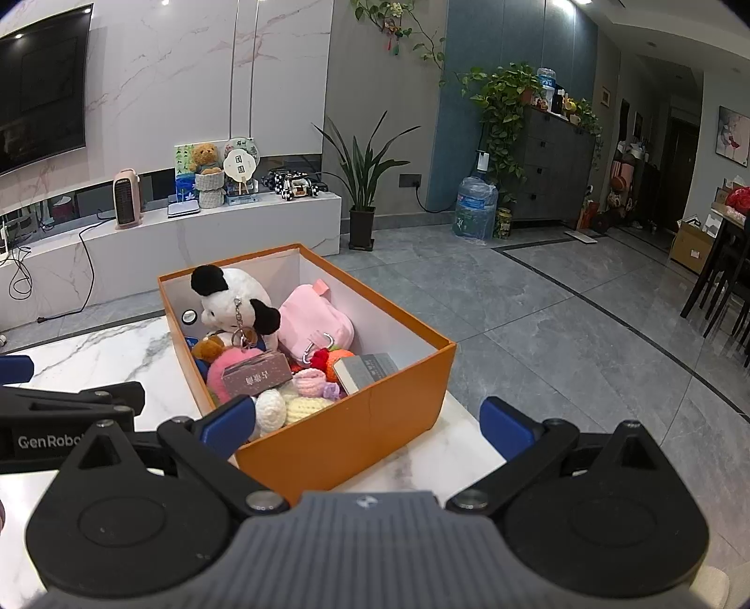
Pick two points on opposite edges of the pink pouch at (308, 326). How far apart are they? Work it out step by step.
True size ≈ 8.1 cm
Edges: (282, 344), (335, 309)
Size in pixels = √((335 - 282)² + (344 - 309)²) = 64 px
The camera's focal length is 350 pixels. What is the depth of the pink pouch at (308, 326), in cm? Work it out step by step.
Depth = focal length · true size / size in pixels = 350 · 8.1 / 64 = 44.3 cm
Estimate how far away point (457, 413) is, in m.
0.393
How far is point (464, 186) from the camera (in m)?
2.039
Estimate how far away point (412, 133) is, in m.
1.923
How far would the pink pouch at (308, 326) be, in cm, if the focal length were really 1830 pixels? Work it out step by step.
Depth = focal length · true size / size in pixels = 1830 · 8.1 / 64 = 231.6 cm
